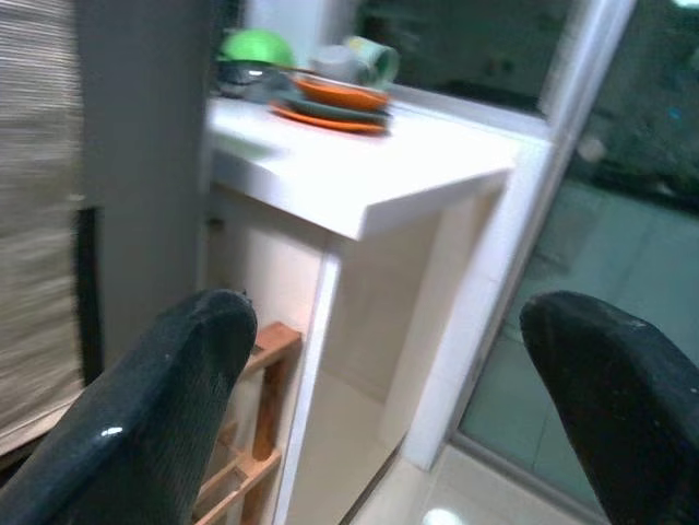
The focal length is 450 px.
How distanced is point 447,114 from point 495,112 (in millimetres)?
98

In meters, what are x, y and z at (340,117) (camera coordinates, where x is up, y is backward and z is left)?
(0.236, -0.724, 0.016)

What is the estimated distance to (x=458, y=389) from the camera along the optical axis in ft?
3.336

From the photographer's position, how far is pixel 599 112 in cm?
87.3

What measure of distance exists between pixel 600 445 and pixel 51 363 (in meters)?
0.258

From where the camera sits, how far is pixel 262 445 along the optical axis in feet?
1.662

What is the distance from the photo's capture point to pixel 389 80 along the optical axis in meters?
0.926

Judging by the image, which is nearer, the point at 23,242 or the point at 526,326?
the point at 526,326

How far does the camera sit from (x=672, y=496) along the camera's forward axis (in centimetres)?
6.0

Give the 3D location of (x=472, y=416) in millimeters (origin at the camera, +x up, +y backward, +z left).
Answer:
(-417, -1188, -330)

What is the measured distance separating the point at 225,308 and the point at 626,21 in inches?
39.24

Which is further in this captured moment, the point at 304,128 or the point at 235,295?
the point at 304,128

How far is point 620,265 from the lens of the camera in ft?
3.100

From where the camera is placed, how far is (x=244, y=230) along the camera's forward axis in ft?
1.481

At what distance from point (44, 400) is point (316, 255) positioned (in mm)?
242

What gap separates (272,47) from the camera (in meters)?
0.854

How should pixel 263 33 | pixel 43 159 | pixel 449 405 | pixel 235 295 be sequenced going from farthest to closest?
1. pixel 449 405
2. pixel 263 33
3. pixel 43 159
4. pixel 235 295

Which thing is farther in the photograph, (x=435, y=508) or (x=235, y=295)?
(x=435, y=508)

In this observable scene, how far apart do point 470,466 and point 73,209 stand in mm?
1171

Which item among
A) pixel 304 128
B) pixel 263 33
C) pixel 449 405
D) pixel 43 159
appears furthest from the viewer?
pixel 449 405

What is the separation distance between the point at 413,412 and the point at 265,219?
781 millimetres

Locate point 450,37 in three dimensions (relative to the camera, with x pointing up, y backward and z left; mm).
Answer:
(478, -937, -215)

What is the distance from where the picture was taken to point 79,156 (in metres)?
0.201
